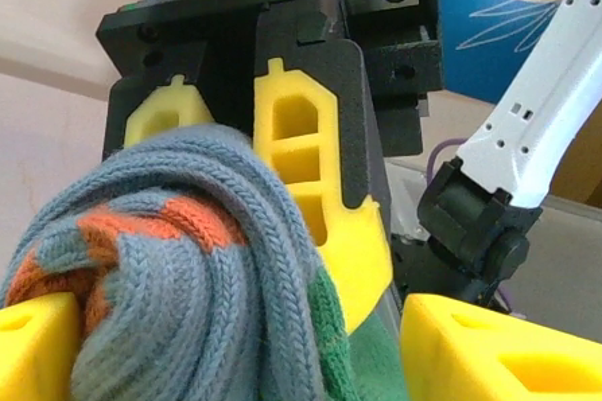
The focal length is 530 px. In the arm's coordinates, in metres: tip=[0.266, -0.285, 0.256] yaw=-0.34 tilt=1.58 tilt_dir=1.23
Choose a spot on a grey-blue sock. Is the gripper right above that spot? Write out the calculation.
Grey-blue sock: at (205, 330)
Spot straight below the gripper: (241, 324)
Error right in the picture ≈ -0.008 m
Error up in the picture ≈ -0.011 m
Picture right, in the arm's axes = (cos(yaw), sin(yaw)) = (cos(-0.34), sin(-0.34)) = (0.943, -0.333)
Picture up, in the arm's axes = (-sin(yaw), cos(yaw)) = (0.333, 0.943)
Move = error right · picture right + error up · picture up = -0.008 · (0.943, -0.333) + (-0.011) · (0.333, 0.943) = (-0.011, -0.008) m
Goal = tip + move = (0.266, -0.285) + (-0.011, -0.008) = (0.255, -0.293) m
Distance to move = √((-0.011)² + (-0.008)²) = 0.014 m
Lined up (within 0.02 m)? 0.014 < 0.02, so yes
